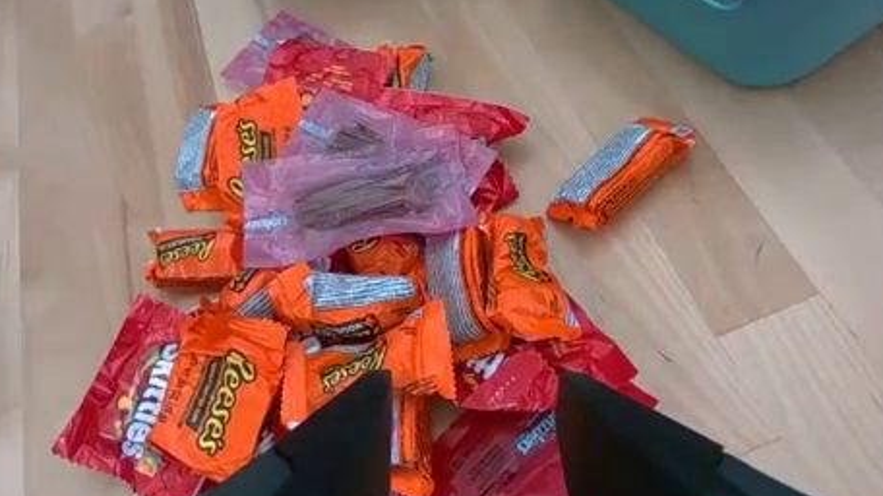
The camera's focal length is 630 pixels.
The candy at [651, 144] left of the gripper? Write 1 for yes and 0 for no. 0
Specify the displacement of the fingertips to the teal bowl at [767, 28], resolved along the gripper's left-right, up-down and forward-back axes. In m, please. right by 0.140, up by 0.065, forward by 0.198
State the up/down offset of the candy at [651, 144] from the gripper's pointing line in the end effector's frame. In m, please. up by 0.015
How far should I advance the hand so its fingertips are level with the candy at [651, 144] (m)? 0.200
